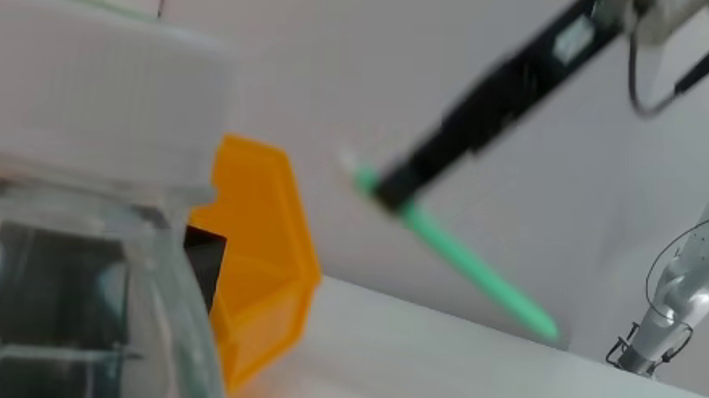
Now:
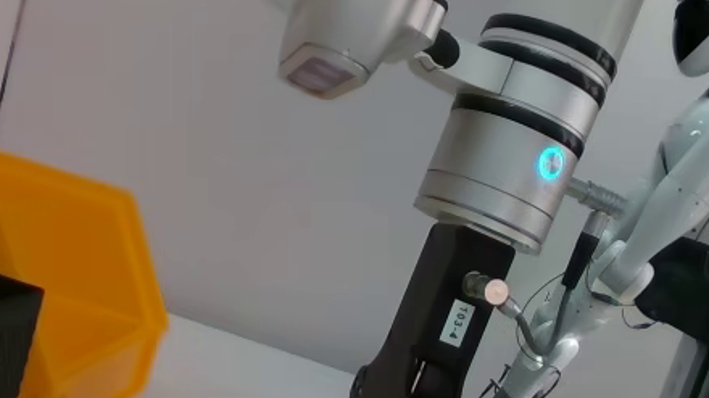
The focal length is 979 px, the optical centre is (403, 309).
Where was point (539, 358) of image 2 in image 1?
[669, 314]
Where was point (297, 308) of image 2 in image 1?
[433, 263]
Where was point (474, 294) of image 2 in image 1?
moved
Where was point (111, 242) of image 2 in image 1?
[268, 199]
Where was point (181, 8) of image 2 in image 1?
out of view
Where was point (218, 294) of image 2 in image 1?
[357, 251]
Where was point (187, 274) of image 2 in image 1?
[327, 232]
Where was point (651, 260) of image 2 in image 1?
out of view
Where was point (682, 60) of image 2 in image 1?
out of view
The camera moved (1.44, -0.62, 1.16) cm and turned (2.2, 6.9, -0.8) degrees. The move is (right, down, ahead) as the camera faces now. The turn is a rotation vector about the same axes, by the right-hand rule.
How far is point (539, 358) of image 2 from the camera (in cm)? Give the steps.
Same point in image 1: (669, 314)
Lens distortion: small
Without the rotation = (669, 314) rotated by (-2.2, -6.9, 0.8) degrees = (546, 354)
Shift in x = 546 - 539 = 7 px, too small to triangulate
Depth ~ 193.6 cm
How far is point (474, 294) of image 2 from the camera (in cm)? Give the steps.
Same point in image 1: it moved, so can't triangulate
Depth ~ 36.6 cm
